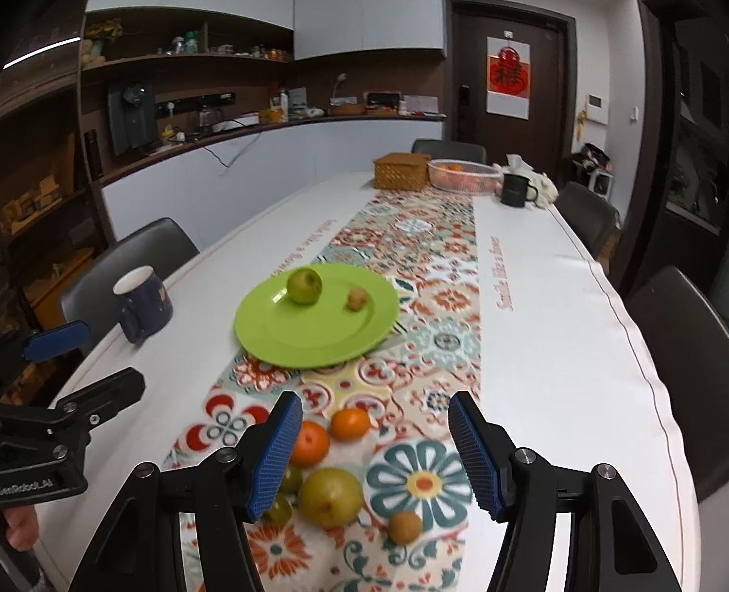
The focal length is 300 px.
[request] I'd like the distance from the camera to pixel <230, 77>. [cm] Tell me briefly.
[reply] Pixel <230, 77> appears at a camera distance of 144.6 centimetres.
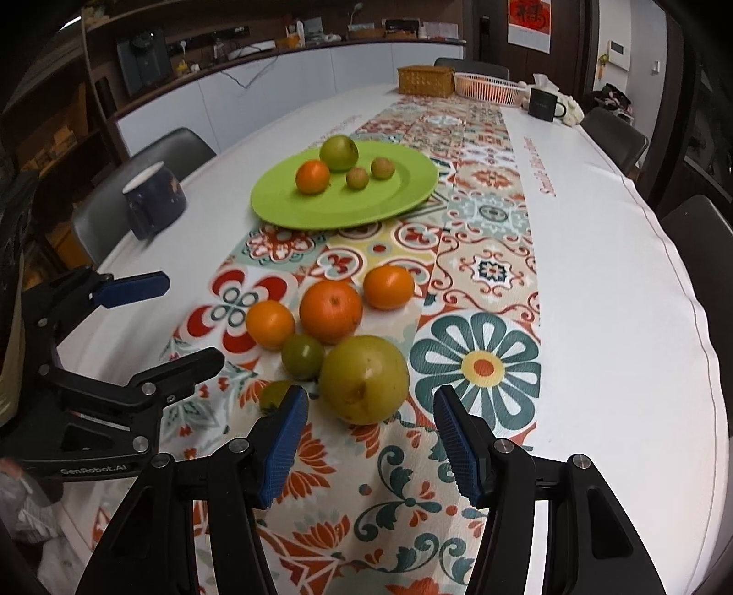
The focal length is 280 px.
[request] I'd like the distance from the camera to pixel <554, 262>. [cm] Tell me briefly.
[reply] Pixel <554, 262> appears at a camera distance of 22.2 centimetres.
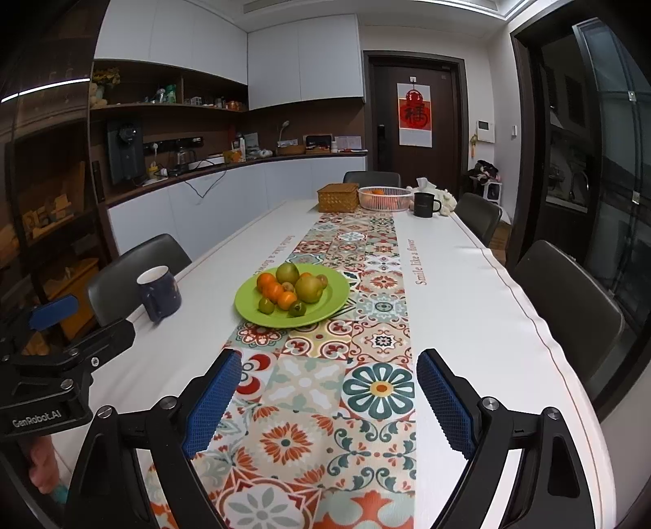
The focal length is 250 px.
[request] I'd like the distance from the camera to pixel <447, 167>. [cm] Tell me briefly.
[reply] Pixel <447, 167> appears at a camera distance of 213.8 centimetres.
